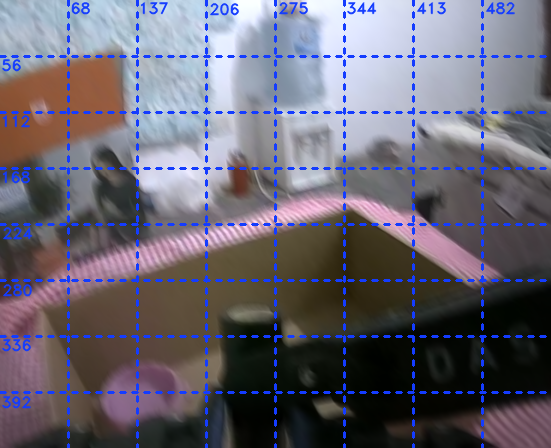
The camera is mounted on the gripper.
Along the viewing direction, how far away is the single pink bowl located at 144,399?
The single pink bowl located at 144,399 has a depth from the camera of 36.6 cm.
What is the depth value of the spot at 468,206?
The spot at 468,206 lies at roughly 84.4 cm from the camera.
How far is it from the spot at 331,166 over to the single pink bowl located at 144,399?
A straight line from the spot at 331,166 to the single pink bowl located at 144,399 would be 176.2 cm long.
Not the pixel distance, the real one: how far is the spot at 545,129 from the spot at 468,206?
Measured in 3D, the distance from the spot at 545,129 to the spot at 468,206 is 26.3 cm.
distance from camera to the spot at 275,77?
From the lens, the spot at 275,77 is about 185.6 cm away.
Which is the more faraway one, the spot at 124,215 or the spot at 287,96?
Comparing how far the spot at 124,215 and the spot at 287,96 are from the camera, the farther is the spot at 287,96.
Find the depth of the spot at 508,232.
The picture puts the spot at 508,232 at a depth of 75.5 cm.
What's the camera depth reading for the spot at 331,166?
From where the picture was taken, the spot at 331,166 is about 203.6 cm away.
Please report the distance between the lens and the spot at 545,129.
The range from the camera to the spot at 545,129 is 82.7 cm.
